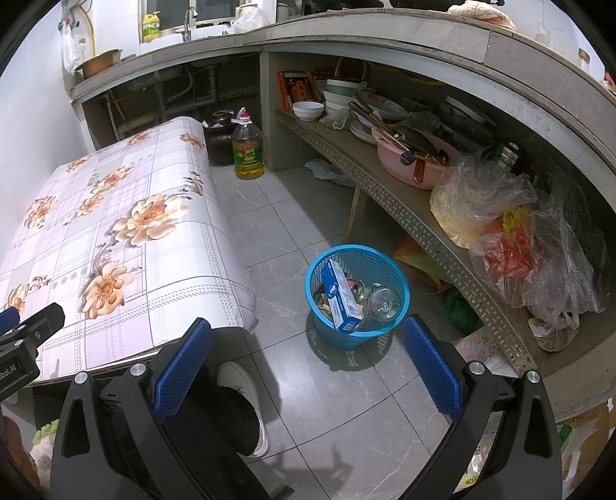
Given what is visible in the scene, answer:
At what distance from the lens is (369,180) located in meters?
0.58

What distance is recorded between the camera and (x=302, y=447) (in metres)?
0.46

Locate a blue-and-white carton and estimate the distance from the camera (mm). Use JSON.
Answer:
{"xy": [341, 294], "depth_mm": 479}

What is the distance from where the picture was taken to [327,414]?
20.44 inches

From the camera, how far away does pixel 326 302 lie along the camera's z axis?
535 mm

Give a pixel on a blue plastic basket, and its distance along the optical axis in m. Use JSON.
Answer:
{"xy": [358, 258], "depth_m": 0.627}

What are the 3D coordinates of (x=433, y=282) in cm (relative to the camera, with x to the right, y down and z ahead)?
(41.9, 8.9, 69.1)

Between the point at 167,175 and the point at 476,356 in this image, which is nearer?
the point at 167,175

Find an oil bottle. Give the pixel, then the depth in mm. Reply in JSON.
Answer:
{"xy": [248, 148], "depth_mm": 1045}

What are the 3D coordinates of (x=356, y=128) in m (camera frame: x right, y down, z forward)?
(0.174, -0.425, 0.707)

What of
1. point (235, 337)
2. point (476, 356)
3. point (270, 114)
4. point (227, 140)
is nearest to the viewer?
point (476, 356)

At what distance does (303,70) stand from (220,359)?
119.2 centimetres

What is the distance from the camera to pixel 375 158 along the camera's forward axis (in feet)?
2.08

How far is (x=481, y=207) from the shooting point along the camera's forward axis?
0.36m

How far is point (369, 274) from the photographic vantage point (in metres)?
0.64

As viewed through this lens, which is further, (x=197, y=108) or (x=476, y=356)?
(x=197, y=108)

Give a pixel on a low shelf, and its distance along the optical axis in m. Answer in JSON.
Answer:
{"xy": [385, 192], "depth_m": 0.544}

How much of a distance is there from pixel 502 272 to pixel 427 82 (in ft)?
2.31

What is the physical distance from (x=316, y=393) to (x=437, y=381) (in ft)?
1.93

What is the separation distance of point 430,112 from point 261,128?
817 millimetres

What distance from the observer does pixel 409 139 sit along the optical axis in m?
0.49

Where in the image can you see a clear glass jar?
(384,304)
